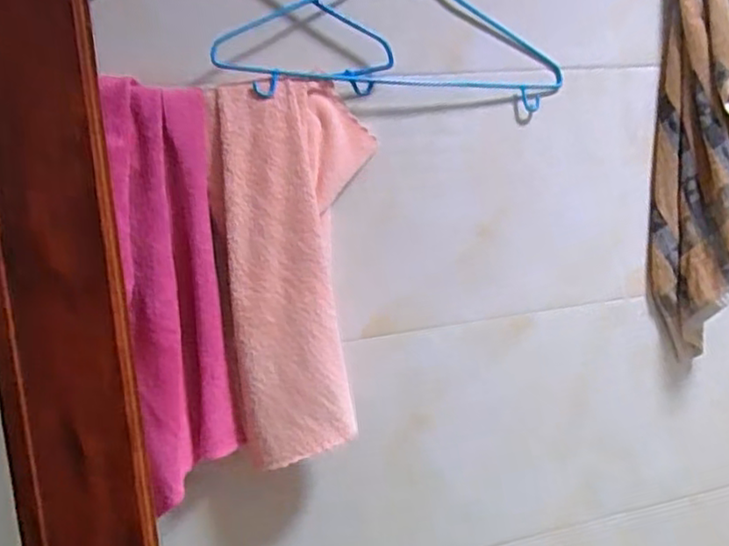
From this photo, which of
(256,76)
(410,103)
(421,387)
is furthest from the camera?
(421,387)

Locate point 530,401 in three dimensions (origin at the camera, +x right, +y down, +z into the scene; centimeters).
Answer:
(21.3, 16.5, 85.2)

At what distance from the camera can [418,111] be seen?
0.738 m

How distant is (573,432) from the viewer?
872 mm

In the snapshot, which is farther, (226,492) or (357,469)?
(357,469)

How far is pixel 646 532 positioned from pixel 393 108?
681 millimetres

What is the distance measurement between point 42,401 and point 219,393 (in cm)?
23.6

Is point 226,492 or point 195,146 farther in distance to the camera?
point 226,492

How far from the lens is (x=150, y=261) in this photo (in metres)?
0.666

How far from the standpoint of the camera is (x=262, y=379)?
69.7 centimetres

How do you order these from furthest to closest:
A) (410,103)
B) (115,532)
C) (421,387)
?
(421,387) → (410,103) → (115,532)

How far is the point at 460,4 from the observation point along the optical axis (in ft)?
2.359

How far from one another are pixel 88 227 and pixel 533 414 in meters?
0.601

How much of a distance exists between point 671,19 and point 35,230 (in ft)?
2.471

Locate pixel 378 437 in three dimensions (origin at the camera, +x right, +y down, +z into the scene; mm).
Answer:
(18, 198, 818)

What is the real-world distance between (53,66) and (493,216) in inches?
20.13

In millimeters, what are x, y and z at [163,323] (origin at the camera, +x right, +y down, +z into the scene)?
(-195, 49, 672)

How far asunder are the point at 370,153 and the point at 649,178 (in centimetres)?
37.2

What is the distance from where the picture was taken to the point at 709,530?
0.957 metres

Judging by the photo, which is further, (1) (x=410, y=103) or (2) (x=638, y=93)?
(2) (x=638, y=93)

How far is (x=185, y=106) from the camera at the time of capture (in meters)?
0.646

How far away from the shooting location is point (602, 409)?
88.0 cm

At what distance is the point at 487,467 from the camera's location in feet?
2.818
